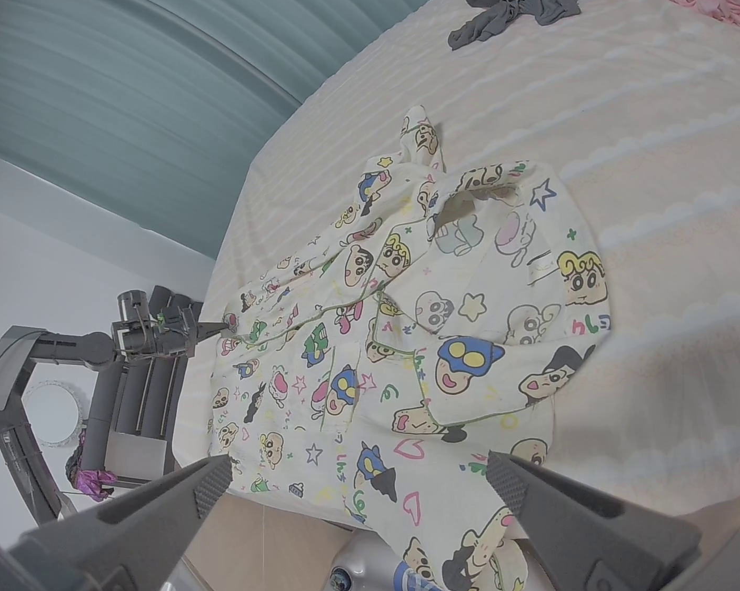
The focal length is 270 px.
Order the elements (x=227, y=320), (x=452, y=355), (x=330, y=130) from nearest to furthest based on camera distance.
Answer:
(x=452, y=355), (x=227, y=320), (x=330, y=130)

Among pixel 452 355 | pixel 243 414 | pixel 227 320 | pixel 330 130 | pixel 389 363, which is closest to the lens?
pixel 452 355

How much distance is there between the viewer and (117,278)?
161.7 cm

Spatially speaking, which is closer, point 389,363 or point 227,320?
point 389,363

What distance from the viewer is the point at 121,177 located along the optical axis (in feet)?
4.714

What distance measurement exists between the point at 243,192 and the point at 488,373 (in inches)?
48.87

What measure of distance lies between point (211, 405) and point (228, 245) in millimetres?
616

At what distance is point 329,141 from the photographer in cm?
61.9

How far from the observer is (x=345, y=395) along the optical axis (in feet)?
0.847

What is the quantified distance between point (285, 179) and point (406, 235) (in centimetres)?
59.1

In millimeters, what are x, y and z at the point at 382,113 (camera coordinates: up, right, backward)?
(363, 29, -494)

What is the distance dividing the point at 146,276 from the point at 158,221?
0.466 meters

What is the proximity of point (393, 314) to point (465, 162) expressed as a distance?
0.193 meters

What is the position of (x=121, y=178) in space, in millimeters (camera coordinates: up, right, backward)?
(905, -1776, -1441)

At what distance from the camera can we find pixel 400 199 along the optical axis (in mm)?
306

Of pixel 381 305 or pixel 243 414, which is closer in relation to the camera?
pixel 381 305

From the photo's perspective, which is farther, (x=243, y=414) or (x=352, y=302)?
(x=243, y=414)

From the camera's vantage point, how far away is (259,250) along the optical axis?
2.024 feet

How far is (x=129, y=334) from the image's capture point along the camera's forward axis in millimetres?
357

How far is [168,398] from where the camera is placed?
1.623 meters

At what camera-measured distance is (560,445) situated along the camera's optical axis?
135 millimetres

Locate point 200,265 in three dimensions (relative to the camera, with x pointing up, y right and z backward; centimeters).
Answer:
(29.9, -154.5, -222.4)

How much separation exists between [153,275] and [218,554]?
81.18 inches
